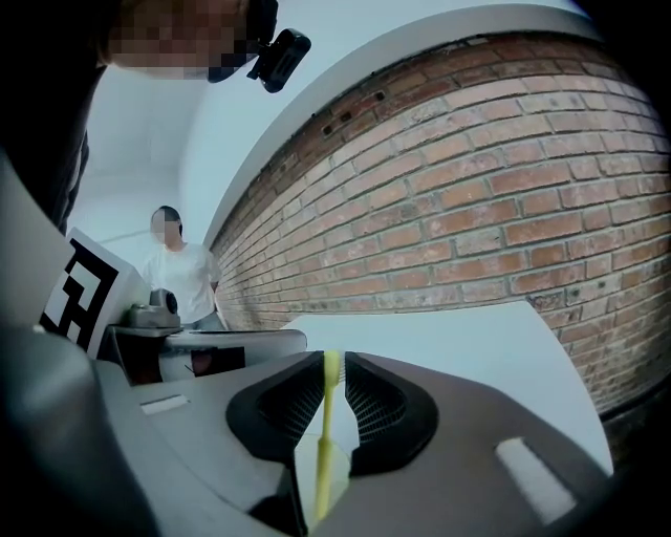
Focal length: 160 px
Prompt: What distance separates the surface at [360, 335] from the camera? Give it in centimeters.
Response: approx. 40.9 cm

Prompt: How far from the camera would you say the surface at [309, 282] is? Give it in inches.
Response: approx. 24.4 in

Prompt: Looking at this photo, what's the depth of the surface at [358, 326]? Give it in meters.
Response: approx. 0.454 m

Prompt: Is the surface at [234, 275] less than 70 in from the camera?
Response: yes

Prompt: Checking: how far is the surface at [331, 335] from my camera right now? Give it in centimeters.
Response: approx. 45.9 cm

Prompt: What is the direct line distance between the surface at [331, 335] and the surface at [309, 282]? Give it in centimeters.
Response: approx. 23.6 cm

